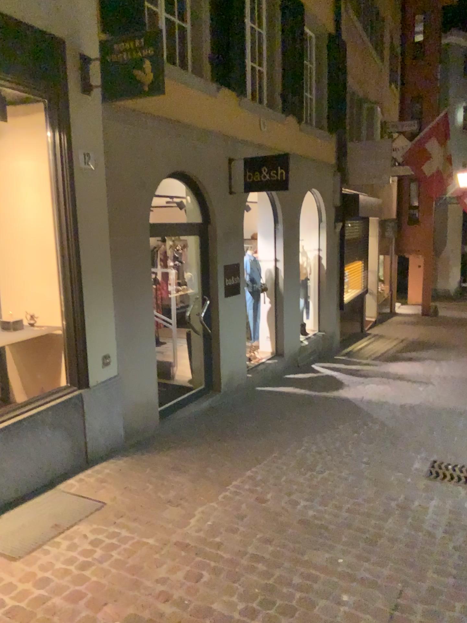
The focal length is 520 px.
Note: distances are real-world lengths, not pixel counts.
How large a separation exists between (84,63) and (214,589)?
12.4ft

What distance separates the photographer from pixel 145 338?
491 centimetres

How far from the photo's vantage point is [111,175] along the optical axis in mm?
4496

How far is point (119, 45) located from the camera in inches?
157

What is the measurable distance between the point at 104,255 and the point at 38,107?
124 centimetres

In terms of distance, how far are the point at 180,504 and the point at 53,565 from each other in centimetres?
97

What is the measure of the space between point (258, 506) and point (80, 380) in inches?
70.2

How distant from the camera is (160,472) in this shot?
4110 millimetres

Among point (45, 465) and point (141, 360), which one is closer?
point (45, 465)

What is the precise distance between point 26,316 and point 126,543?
2.10m

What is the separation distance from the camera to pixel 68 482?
154 inches

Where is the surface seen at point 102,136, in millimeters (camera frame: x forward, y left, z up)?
(4312, 1101, 1467)

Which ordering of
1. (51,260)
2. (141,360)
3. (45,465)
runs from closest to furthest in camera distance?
1. (45,465)
2. (51,260)
3. (141,360)

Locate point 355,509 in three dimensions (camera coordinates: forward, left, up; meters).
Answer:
(3.58, -0.84, -1.36)

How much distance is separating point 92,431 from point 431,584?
2776 mm

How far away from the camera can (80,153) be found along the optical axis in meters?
4.09

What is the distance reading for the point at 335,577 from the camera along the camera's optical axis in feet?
9.14

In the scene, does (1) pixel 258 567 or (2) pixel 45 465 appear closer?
(1) pixel 258 567

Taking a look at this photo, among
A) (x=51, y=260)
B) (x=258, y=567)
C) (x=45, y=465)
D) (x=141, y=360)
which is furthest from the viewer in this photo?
(x=141, y=360)

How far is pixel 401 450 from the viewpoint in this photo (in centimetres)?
470

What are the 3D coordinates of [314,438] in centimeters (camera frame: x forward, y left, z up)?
(494, -77, -121)

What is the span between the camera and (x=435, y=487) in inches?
157
